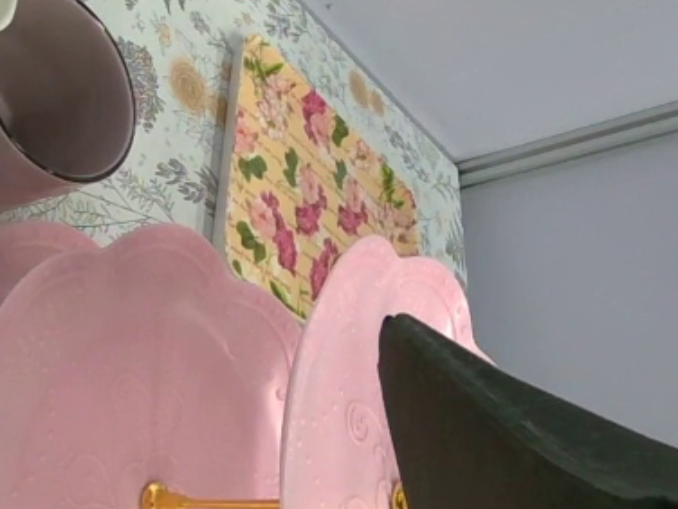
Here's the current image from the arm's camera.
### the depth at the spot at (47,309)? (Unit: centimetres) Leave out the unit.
23.8

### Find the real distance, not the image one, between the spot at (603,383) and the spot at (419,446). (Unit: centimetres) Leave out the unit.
81.0

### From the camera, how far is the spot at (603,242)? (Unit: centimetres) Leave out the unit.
94.6

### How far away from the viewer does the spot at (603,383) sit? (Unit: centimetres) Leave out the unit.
89.0

